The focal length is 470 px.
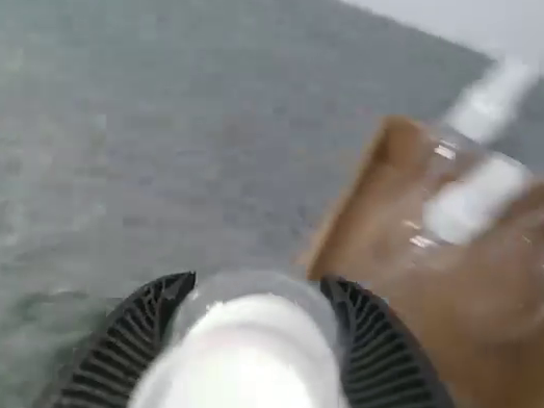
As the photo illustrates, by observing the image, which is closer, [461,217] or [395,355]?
[395,355]

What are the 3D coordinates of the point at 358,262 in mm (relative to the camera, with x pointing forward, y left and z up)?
(351, -65, -44)

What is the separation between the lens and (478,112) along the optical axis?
28.6 cm

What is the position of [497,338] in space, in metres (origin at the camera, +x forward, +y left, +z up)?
(0.328, -0.158, -0.094)

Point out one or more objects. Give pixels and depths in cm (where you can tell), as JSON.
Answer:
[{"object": "clear bottle", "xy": [253, 285]}, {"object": "cardboard box", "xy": [356, 223], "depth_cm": 36.0}]

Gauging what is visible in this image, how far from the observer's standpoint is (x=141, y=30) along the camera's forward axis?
1.328 feet

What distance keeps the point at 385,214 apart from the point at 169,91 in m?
0.198

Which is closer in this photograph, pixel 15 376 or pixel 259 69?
pixel 15 376

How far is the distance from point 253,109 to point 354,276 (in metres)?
0.151

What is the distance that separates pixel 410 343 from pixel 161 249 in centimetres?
24.3

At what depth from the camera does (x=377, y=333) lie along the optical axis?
103 millimetres

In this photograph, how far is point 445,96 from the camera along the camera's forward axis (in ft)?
1.346

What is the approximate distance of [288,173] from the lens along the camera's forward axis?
0.345 metres

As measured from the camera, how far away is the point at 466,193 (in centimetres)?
27.3

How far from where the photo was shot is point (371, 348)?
0.098 m

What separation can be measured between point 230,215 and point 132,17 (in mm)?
212

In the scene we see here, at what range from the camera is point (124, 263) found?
312mm

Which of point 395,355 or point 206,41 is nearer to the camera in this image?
point 395,355
